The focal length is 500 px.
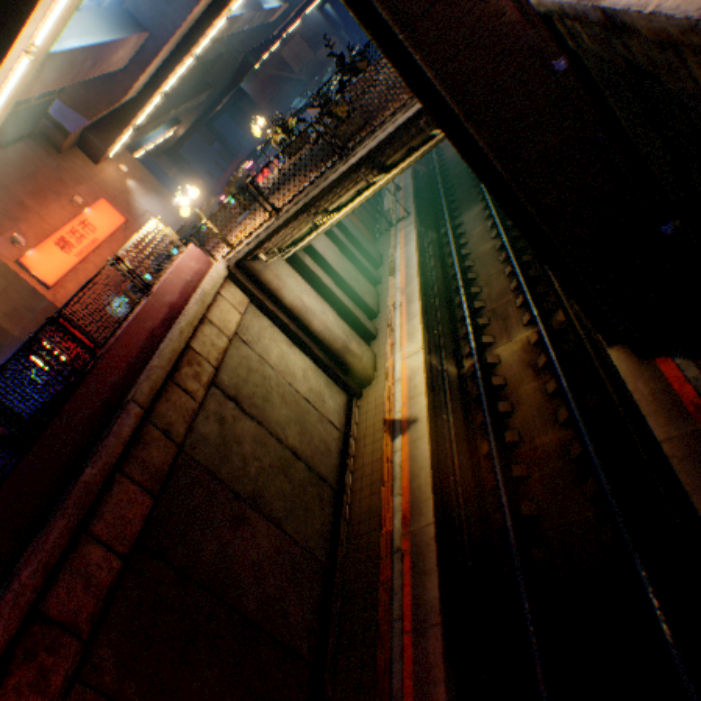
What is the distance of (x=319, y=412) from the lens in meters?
14.7

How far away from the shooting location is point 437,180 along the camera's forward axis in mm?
28184

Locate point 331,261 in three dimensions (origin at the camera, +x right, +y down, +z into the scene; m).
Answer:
(-0.77, -3.43, 18.63)

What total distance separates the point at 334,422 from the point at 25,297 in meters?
13.4

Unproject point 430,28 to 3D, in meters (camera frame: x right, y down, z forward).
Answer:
(1.19, -4.87, 7.22)

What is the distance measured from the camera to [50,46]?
30.9 ft

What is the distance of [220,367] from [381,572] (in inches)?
227

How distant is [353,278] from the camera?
63.9 ft

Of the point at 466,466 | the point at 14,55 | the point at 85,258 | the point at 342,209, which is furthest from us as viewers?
the point at 85,258

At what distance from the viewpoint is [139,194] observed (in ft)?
83.7

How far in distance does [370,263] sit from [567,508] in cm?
1405

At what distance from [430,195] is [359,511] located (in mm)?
20519

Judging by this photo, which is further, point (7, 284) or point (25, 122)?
point (25, 122)

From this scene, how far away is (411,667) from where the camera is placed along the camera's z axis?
31.5ft

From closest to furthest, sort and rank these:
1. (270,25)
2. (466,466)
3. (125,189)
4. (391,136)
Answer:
(391,136)
(466,466)
(125,189)
(270,25)

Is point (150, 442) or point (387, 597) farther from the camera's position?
point (387, 597)

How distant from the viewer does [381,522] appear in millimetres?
12288

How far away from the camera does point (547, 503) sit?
11433 mm

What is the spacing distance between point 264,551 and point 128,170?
23111 millimetres

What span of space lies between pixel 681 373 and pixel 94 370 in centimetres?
1096

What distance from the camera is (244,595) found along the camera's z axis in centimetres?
987

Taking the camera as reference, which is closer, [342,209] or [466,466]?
[466,466]

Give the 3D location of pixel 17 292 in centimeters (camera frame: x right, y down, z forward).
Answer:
(-1316, -229, 1820)
